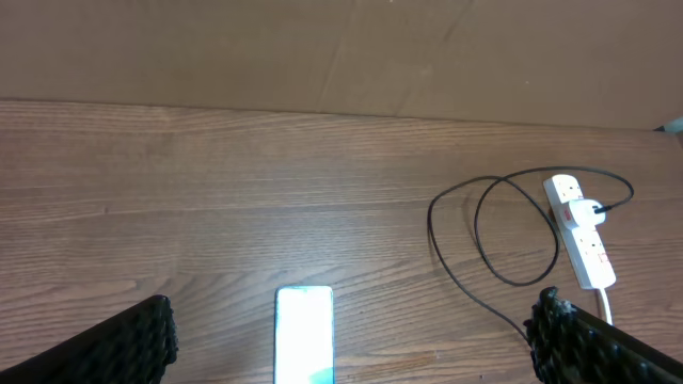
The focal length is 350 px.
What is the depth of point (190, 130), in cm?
51.5
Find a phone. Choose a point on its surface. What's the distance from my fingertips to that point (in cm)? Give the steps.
Where the fingertips would meet: at (339, 315), depth ≈ 9.5 cm
Phone: at (304, 308), depth ≈ 46.0 cm
Ahead = object depth - fingertip depth = 46.0 - 9.5 = 36.5 cm
Right of the fingertips ≈ -4.9 cm
Down from the fingertips ≈ 12.0 cm
Total distance = √(ahead² + right² + down²) = √(36.5² + (-4.9)² + 12.0²) = 38.7 cm
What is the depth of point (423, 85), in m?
0.56
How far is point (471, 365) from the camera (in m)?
0.50
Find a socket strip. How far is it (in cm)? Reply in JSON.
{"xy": [596, 276], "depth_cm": 58.9}
